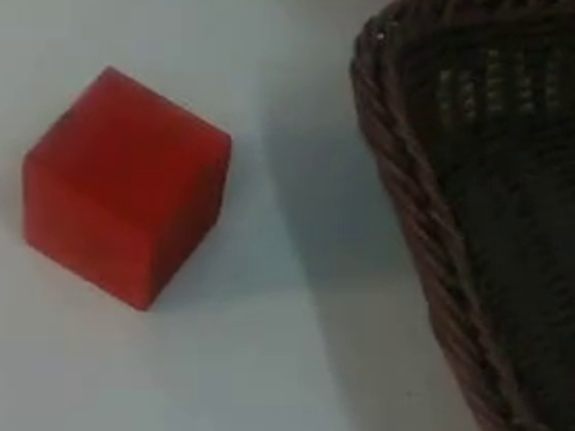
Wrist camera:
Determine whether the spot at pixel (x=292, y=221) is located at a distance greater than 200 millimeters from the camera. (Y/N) Y
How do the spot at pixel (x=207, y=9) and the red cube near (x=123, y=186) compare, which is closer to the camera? red cube near (x=123, y=186)
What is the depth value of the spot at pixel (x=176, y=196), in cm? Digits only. 40.5
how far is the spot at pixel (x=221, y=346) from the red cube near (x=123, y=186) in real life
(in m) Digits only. 0.067
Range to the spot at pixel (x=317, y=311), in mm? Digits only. 446
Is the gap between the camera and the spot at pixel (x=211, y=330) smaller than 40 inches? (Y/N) Y
